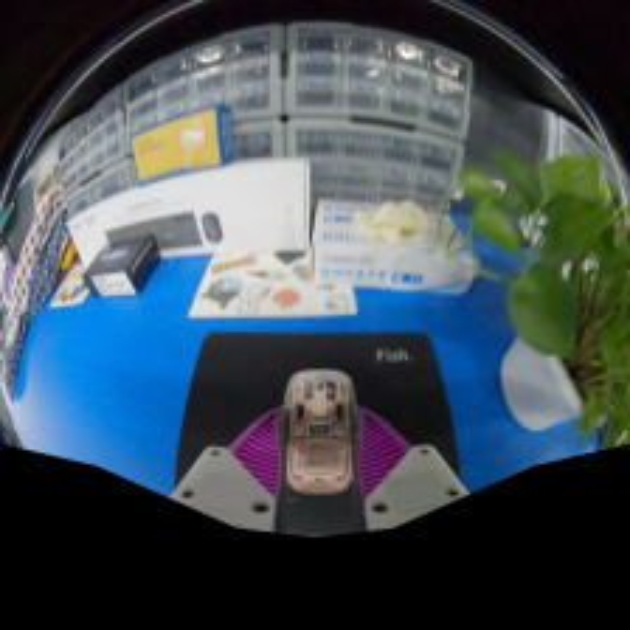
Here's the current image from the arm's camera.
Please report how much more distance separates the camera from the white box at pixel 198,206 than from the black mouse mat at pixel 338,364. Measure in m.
Compared with the black mouse mat at pixel 338,364, the white box at pixel 198,206 is farther from the lens by 0.061 m.

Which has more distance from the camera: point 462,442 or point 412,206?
Comparing point 462,442 and point 412,206, the more distant object is point 412,206.

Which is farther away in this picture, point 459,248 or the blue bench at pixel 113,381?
Between point 459,248 and the blue bench at pixel 113,381, the one lying at greater depth is point 459,248.

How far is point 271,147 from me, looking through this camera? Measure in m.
The camera depth at point 271,147 is 0.299 m.

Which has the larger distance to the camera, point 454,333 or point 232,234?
Of point 454,333 and point 232,234, the one with the larger depth is point 232,234.

